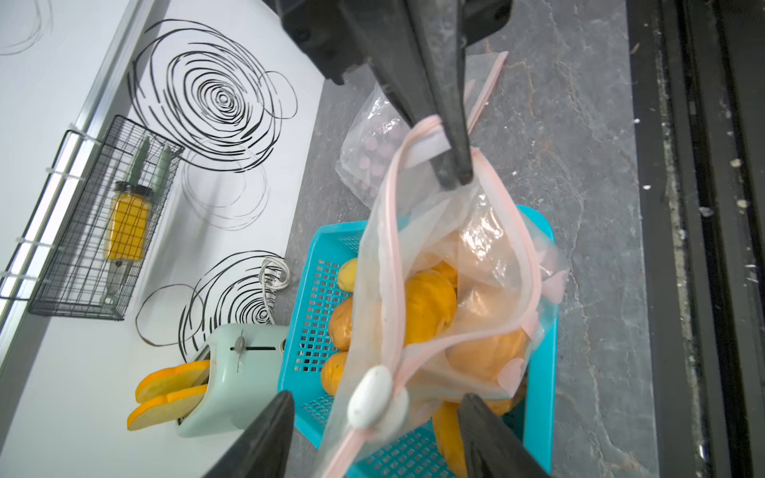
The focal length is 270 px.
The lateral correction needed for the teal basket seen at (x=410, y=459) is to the right.
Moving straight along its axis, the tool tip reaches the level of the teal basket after 0.085 m.
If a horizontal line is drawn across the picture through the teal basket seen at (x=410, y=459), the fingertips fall above it.
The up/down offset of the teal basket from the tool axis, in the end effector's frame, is 0.215 m down.
